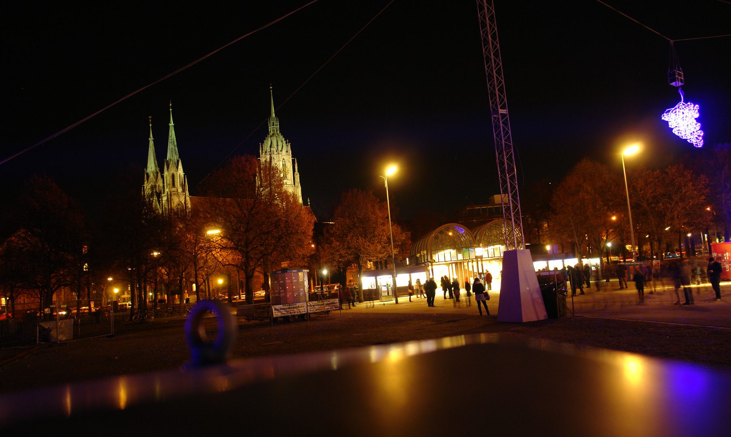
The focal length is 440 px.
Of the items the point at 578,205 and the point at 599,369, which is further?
the point at 578,205

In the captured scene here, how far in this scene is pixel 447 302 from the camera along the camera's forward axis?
2781cm

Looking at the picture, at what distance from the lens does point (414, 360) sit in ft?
28.6

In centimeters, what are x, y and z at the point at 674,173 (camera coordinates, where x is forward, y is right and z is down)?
(3934, 2794, -408)

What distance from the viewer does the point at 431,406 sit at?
555 centimetres

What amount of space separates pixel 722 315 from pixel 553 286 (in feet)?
15.4

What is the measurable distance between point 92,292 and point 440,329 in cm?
5094

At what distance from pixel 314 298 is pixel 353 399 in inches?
1237

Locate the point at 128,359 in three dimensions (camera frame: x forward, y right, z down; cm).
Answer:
(1247, -678, 403)

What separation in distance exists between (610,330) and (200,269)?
120ft

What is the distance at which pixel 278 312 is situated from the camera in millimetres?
21891

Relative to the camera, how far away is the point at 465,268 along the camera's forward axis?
4316 cm

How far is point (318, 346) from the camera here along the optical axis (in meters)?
12.0

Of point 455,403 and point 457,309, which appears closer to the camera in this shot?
point 455,403

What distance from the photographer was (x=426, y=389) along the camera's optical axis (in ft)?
21.0

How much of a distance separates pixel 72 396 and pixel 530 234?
6681 centimetres

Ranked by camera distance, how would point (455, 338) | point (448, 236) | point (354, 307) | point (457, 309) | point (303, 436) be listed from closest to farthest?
point (303, 436) < point (455, 338) < point (457, 309) < point (354, 307) < point (448, 236)

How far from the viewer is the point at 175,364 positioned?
10461 mm

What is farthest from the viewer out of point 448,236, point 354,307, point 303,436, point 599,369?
point 448,236

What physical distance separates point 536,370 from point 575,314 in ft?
32.4

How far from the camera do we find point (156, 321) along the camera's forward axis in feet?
108

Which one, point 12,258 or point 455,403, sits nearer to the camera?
point 455,403

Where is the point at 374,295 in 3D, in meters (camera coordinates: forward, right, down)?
(34.81, 0.68, 6.14)
